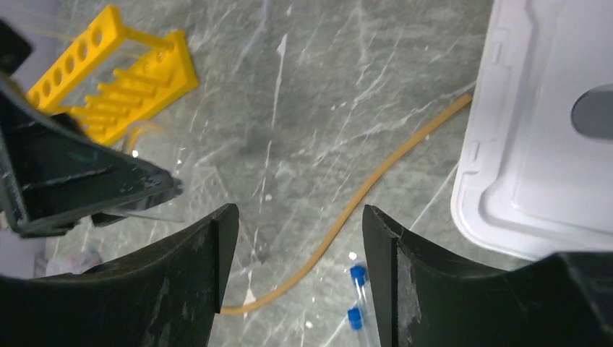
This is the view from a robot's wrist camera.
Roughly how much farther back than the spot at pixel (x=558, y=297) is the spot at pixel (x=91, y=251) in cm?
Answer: 49 cm.
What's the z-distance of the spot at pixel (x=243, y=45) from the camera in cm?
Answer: 36 cm.
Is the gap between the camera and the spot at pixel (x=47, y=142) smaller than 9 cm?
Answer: No.
